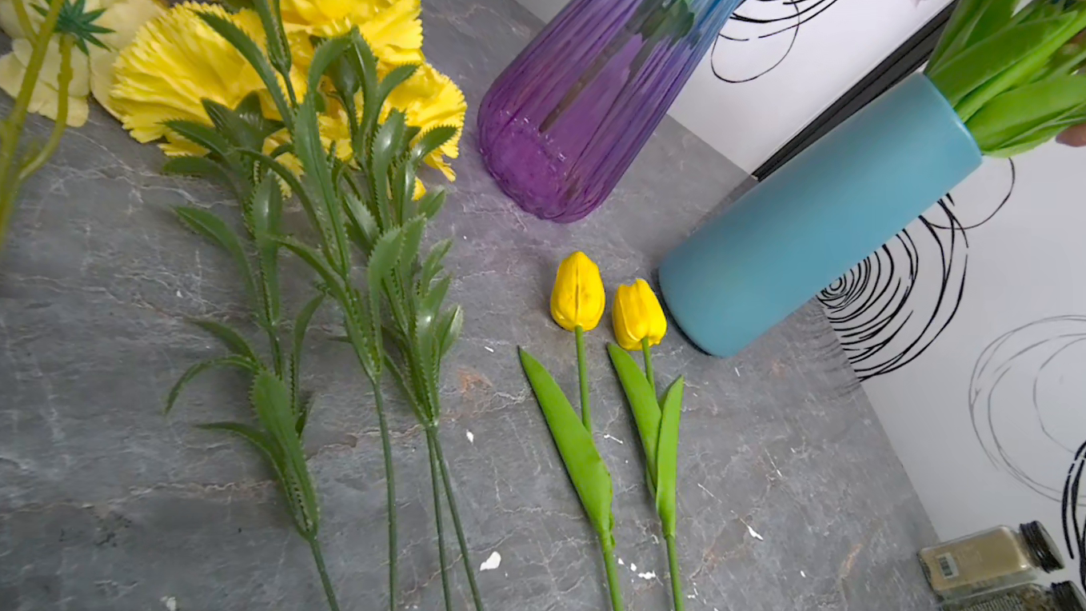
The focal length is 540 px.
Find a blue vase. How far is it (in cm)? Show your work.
Pixel: (876, 170)
Opposite edges: (779, 169), (852, 266)
Size in pixels = √((852 - 779)² + (266 - 169)²) = 121 px
True size ≈ 8.4 cm
Distance from the camera = focal length × true size / size in pixels = 540 × 8.4 / 121 = 37.5 cm
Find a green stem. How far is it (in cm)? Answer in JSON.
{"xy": [615, 597], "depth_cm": 25.8}
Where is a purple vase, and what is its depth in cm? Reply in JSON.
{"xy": [578, 101], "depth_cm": 32.7}
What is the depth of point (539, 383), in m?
0.294
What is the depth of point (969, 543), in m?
0.528
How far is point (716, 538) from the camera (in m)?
0.345
